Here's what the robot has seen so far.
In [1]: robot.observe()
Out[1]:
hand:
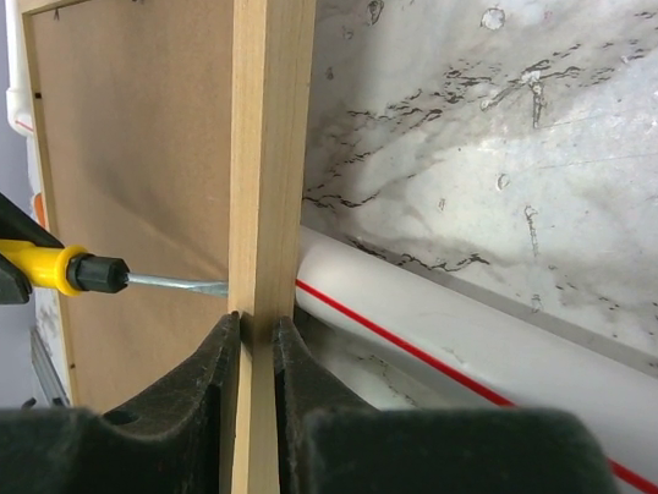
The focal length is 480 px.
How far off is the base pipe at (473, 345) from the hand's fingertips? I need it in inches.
2.6 inches
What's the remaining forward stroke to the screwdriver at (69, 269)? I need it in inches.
1.2 inches
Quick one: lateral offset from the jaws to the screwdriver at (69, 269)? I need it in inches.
left: 2.8 inches
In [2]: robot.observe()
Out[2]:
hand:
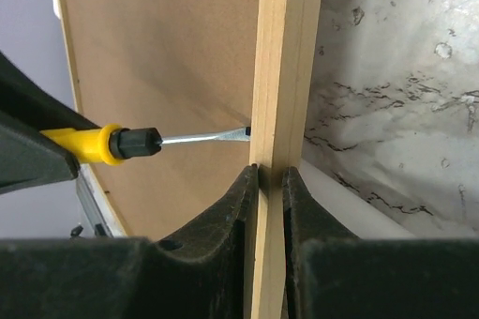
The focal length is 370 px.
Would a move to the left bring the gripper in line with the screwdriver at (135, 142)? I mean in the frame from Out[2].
yes
